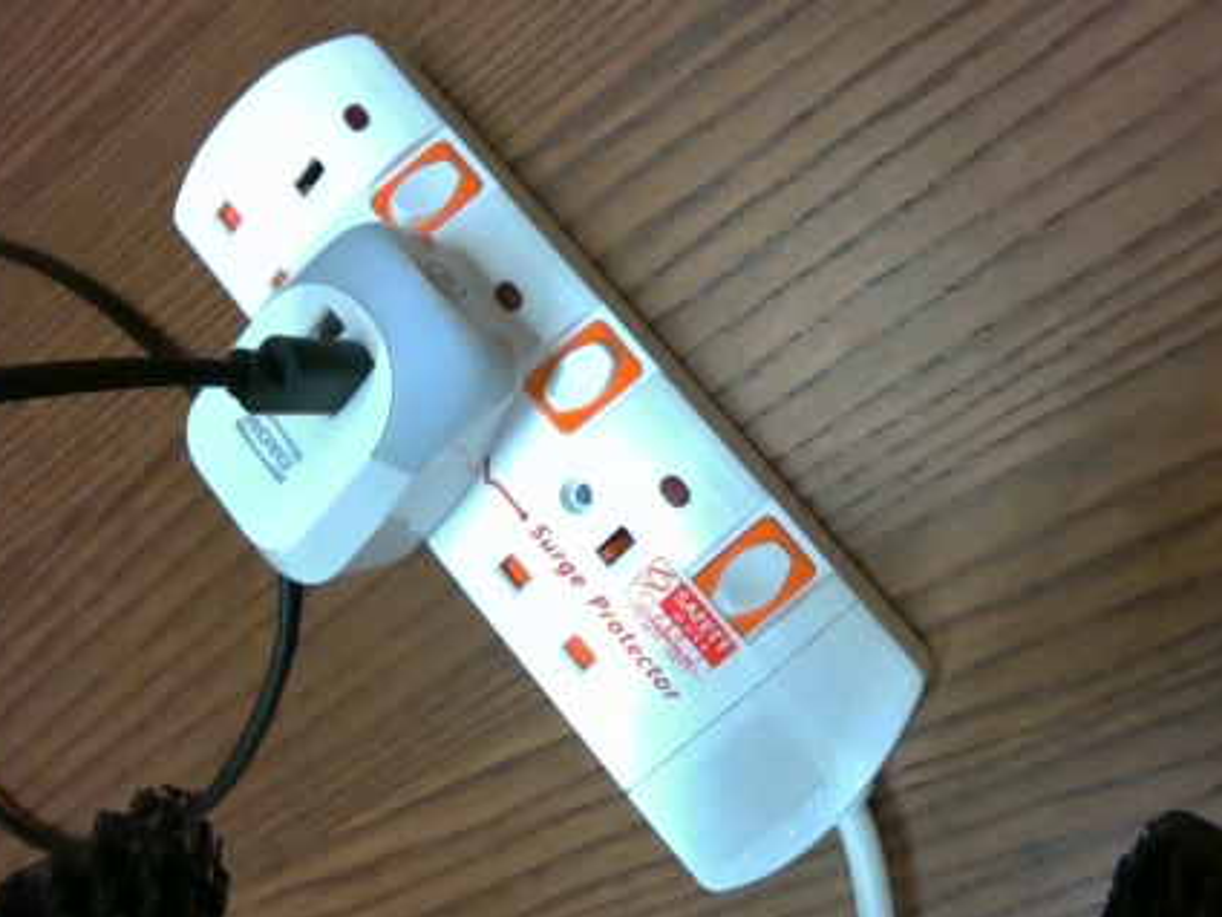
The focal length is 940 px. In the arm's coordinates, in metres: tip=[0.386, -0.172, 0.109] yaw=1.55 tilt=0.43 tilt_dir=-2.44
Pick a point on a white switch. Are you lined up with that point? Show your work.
White switch: pixel (759, 572)
Spot straight below the gripper: (829, 643)
Offset right in the image ≈ -0.014 m
Offset up in the image ≈ 0.014 m
Image right, in the arm's axes = (cos(yaw), sin(yaw)) = (cos(1.55), sin(1.55)) = (0.021, 1.000)
Image up, in the arm's axes = (-sin(yaw), cos(yaw)) = (-1.000, 0.021)
Move = offset right × image right + offset up × image up = -0.014 × (0.021, 1.000) + 0.014 × (-1.000, 0.021) = (-0.014, -0.014) m
New position = tip + move = (0.386, -0.172) + (-0.014, -0.014) = (0.372, -0.186) m
Length of the move = √((-0.014)² + (-0.014)²) = 0.01980 m
Lined up (within 0.02 m)? 0.01980 < 0.02, so yes
